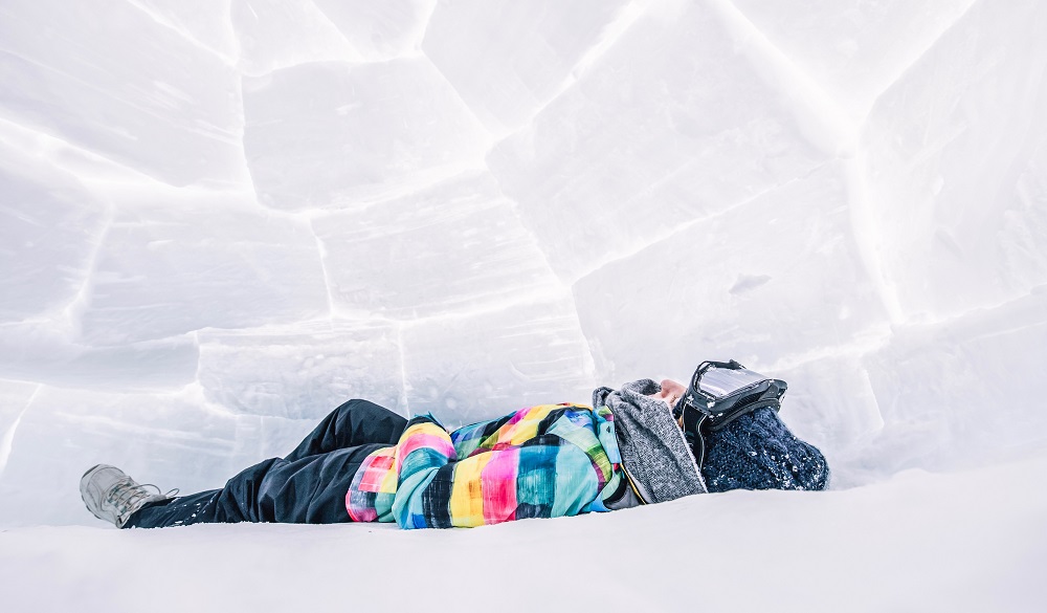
The colorful patchwork jacket located at (x=492, y=471) sits 1.4 metres from the camera.
The depth of the white ice block located at (x=735, y=288) is 1.7 metres.
The estimated length of the woman lying in snow located at (x=505, y=461) is 1.5 metres.
The woman lying in snow located at (x=505, y=461) appears at a camera distance of 1.4 metres.
